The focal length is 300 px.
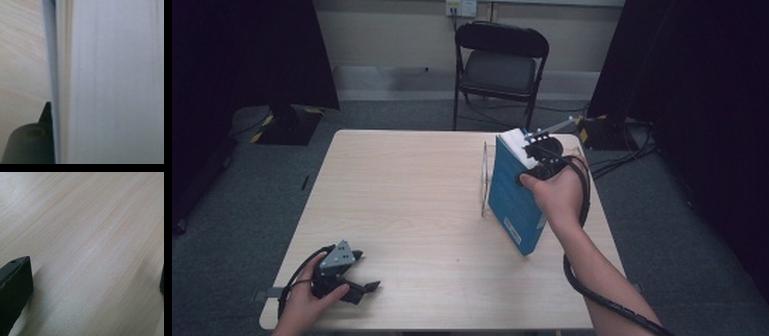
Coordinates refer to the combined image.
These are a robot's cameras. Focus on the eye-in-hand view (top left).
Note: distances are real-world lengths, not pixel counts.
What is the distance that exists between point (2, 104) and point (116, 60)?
276 mm

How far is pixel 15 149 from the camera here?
79 millimetres

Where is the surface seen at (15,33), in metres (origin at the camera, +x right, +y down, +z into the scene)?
(-0.072, -0.053, 0.340)

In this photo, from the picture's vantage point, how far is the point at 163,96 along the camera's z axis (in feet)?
0.20

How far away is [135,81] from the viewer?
2.50 inches

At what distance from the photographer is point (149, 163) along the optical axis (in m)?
0.06

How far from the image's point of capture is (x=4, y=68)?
1.090ft

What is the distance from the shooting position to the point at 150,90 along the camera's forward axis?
63 millimetres

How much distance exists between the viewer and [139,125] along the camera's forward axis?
0.06 m

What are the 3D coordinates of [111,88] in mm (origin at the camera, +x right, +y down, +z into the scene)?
(6, 1, 64)

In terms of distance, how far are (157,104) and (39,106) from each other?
0.863 feet

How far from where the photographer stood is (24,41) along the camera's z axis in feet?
1.11

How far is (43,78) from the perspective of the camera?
0.32 m

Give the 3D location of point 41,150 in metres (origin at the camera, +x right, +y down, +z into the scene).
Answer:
(-0.010, 0.017, 0.079)
